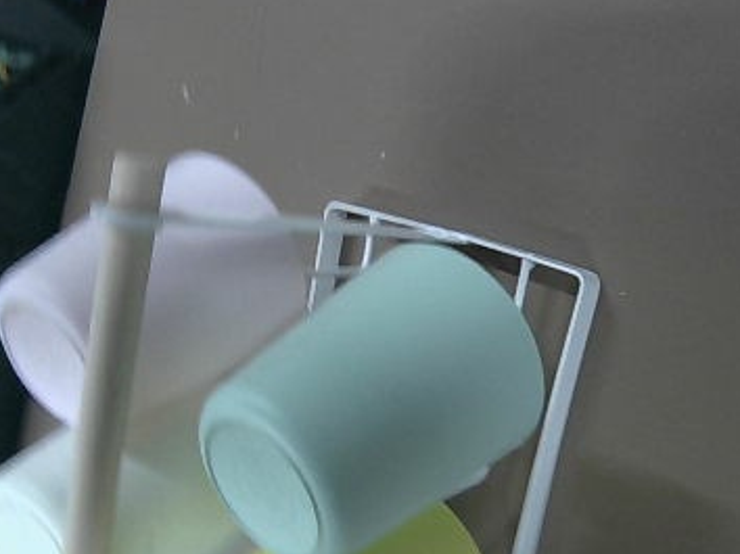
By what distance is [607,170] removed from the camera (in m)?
0.357

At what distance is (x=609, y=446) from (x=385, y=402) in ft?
0.458

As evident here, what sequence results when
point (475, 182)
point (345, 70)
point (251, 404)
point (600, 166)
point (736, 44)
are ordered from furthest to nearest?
1. point (345, 70)
2. point (475, 182)
3. point (600, 166)
4. point (736, 44)
5. point (251, 404)

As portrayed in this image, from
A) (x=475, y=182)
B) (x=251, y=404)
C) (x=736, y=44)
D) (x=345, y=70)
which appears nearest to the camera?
(x=251, y=404)

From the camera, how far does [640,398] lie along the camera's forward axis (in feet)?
1.172

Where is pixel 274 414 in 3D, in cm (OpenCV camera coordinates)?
(-2.5, 3.6, 25.7)

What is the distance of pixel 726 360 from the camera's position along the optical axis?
1.096 ft

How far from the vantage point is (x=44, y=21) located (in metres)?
0.566

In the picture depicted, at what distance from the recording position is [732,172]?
0.326 m

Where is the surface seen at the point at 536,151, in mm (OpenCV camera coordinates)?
(64, -48, 377)

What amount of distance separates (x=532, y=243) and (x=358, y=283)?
0.356 ft

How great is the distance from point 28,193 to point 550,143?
1.130ft

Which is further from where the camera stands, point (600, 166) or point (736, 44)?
point (600, 166)

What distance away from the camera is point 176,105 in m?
0.517

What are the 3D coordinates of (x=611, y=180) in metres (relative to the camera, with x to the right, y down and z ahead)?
(0.089, -0.035, 0.356)

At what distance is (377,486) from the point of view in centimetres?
26.1

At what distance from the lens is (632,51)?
13.64 inches

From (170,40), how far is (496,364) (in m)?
0.304

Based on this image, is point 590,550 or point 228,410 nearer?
point 228,410

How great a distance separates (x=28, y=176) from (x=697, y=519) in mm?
425

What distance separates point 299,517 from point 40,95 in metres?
0.395

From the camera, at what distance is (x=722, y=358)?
1.099ft

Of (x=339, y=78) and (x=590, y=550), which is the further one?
(x=339, y=78)
